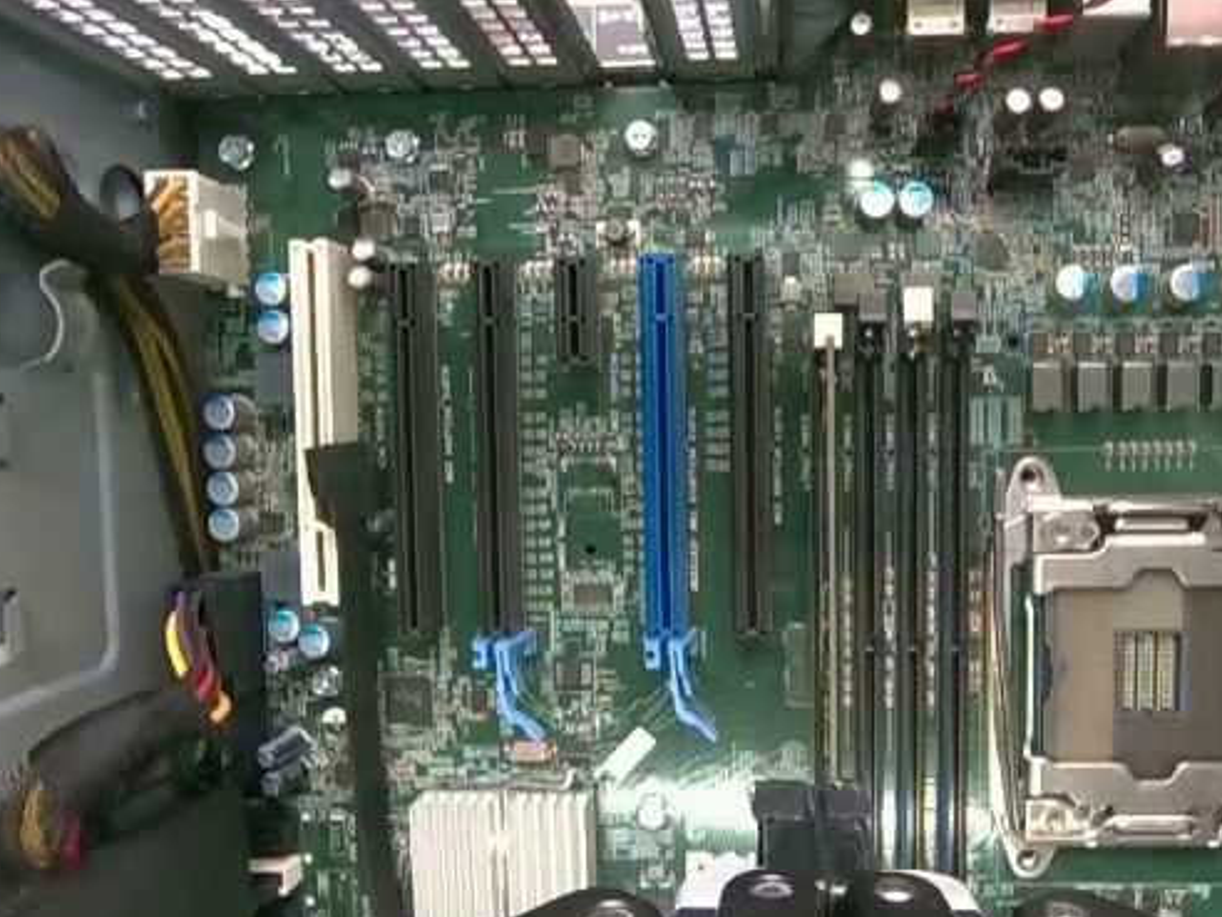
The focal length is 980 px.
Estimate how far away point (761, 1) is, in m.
0.195
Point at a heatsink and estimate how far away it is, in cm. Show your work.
Pixel: (502, 851)
Edge pixels: (413, 874), (594, 861)
Apparent size = sqrt((594 - 413)**2 + (874 - 861)**2) = 181 px
True size ~ 4.5 cm
Depth = focal length * true size / apparent size = 980 * 4.5 / 181 = 24.4 cm
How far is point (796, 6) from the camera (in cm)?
22.5
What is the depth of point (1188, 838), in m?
0.235
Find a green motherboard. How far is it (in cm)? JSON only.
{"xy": [1156, 396], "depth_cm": 23.3}
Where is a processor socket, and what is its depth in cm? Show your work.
Pixel: (1156, 615)
Edge pixels: (1149, 498), (1149, 846)
Apparent size = 846 - 498 = 348 px
True size ~ 8.4 cm
Depth = focal length * true size / apparent size = 980 * 8.4 / 348 = 23.7 cm
